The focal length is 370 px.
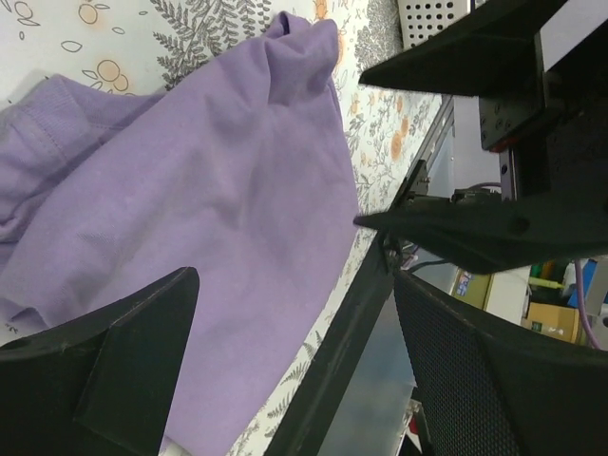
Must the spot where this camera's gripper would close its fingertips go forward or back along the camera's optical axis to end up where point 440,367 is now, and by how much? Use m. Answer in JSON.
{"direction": "back", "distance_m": 0.050}

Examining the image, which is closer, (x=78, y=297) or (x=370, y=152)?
(x=78, y=297)

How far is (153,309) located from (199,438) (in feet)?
0.567

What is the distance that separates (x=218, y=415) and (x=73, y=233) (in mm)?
161

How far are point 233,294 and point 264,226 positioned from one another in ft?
0.173

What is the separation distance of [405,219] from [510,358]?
0.122 meters

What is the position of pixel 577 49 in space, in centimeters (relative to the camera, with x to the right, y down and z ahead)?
(13.4, -8.7, 17.6)

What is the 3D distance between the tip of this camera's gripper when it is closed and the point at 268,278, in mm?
124

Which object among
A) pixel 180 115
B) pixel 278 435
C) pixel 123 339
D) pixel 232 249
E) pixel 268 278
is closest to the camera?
pixel 123 339

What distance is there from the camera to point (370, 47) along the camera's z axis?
1.326ft

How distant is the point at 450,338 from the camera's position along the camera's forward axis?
0.305ft

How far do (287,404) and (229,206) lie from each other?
23.3 centimetres

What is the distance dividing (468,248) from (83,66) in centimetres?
20.1

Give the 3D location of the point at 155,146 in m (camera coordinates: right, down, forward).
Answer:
(-0.066, -0.039, 0.172)

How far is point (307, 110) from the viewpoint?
0.279 m

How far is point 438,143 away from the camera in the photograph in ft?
2.258

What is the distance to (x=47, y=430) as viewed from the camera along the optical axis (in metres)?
0.064

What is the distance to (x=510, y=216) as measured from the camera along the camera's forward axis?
6.08 inches

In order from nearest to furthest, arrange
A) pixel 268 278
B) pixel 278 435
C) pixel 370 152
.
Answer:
pixel 268 278 → pixel 278 435 → pixel 370 152

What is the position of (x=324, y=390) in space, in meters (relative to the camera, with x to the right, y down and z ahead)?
(0.033, 0.186, 0.434)

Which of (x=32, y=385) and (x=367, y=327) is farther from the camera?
(x=367, y=327)

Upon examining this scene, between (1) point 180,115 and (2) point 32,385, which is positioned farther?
(1) point 180,115

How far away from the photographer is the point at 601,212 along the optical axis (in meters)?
0.129

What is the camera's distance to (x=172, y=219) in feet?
0.652

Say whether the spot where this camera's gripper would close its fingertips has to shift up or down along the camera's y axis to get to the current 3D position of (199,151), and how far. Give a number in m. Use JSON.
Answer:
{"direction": "up", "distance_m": 0.061}

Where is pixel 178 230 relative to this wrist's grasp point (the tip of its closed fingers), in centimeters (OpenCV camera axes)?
(-6.3, -1.9, 5.3)

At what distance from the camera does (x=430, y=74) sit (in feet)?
0.706
